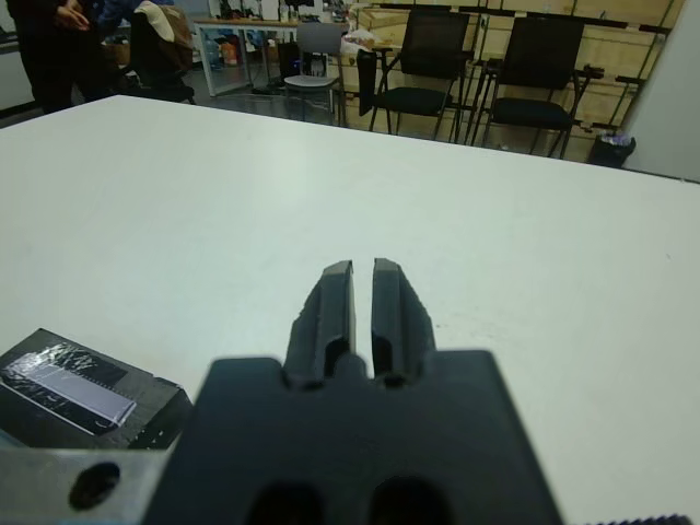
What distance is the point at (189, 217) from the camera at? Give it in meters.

The camera is 0.354 m from the point at (189, 217).

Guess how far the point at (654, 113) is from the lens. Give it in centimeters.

Its depth is about 195.8 cm.

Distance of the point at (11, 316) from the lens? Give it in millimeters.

Estimated at 241 mm.

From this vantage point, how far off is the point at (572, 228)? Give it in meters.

Roughly 0.351 m from the viewpoint.

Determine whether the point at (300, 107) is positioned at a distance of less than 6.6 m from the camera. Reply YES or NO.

YES

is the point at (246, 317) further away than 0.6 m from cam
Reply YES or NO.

NO

